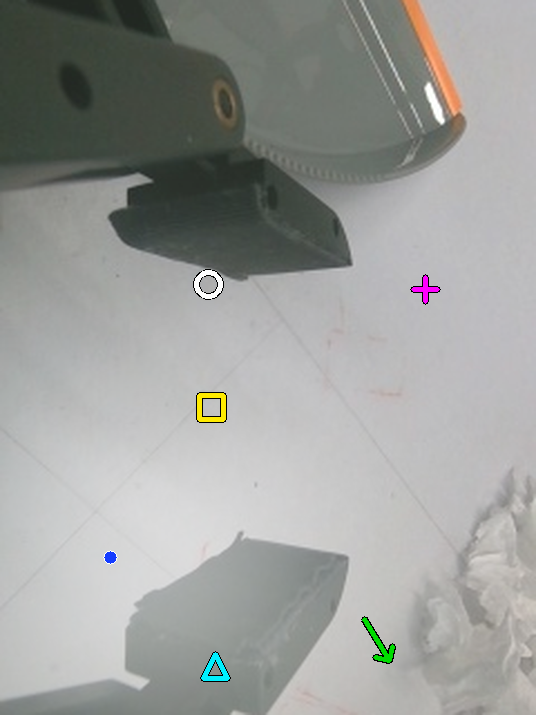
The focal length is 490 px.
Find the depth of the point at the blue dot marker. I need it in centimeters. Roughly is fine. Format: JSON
{"value_cm": 15}
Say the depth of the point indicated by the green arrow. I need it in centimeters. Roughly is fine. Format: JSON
{"value_cm": 21}
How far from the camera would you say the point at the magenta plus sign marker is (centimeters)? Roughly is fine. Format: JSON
{"value_cm": 22}
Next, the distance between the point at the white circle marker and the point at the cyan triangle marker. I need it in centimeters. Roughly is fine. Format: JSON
{"value_cm": 12}
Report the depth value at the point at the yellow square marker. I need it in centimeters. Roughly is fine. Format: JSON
{"value_cm": 17}
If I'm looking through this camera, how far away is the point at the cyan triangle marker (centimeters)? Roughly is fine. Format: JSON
{"value_cm": 7}
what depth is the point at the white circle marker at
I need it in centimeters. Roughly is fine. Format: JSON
{"value_cm": 17}
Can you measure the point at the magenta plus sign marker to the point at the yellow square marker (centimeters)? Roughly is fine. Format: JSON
{"value_cm": 12}
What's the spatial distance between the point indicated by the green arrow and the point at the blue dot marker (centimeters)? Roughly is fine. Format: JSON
{"value_cm": 14}
